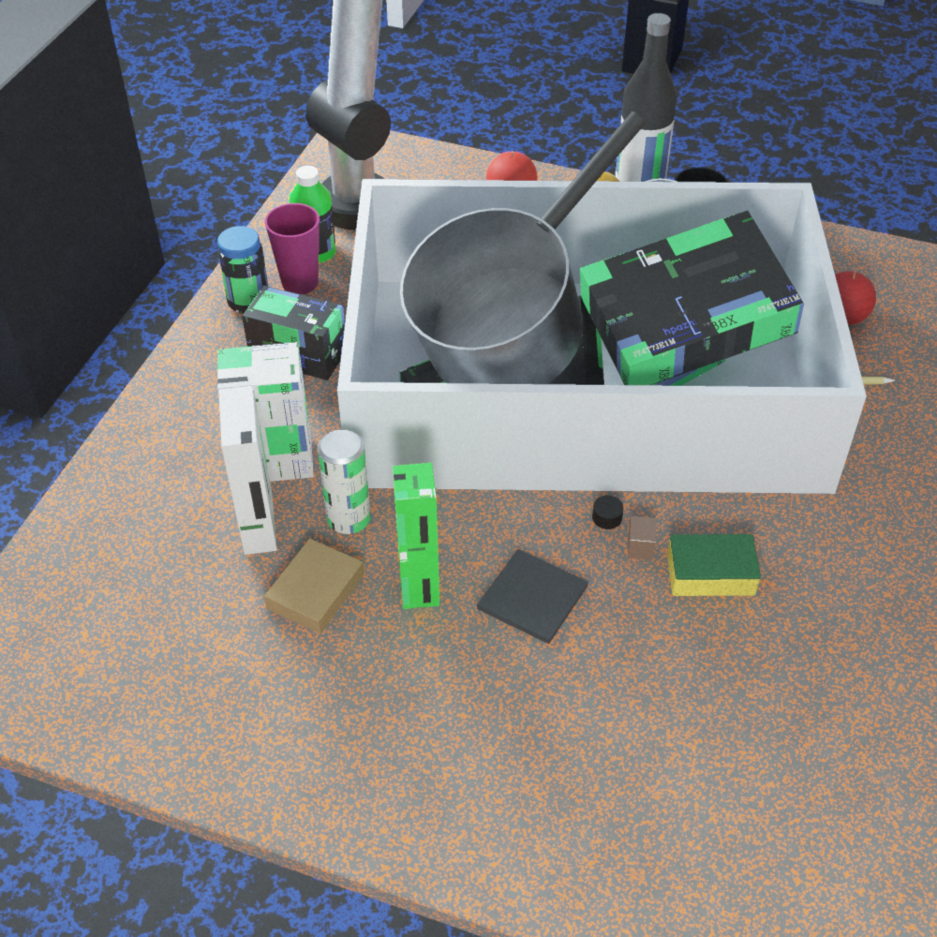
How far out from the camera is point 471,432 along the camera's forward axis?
1.530 meters

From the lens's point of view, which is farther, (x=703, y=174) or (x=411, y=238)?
(x=703, y=174)

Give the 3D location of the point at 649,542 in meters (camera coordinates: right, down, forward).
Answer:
(0.210, 0.086, 1.510)

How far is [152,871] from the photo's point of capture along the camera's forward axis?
221.4cm

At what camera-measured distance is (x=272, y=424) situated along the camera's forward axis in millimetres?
1542

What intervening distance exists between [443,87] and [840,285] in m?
2.296

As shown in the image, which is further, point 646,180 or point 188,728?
point 646,180

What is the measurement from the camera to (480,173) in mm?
2039

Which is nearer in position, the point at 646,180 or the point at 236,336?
the point at 236,336

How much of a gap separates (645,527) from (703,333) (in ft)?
0.792

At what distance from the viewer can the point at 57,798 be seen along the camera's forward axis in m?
2.304

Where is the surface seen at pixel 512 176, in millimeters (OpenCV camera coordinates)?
(65, -434, 1934)

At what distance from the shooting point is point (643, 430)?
1.523 m

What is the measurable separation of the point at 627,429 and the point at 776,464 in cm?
19.3

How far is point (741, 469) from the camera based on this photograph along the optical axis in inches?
61.87

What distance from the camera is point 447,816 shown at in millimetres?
1318

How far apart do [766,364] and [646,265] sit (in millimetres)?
262
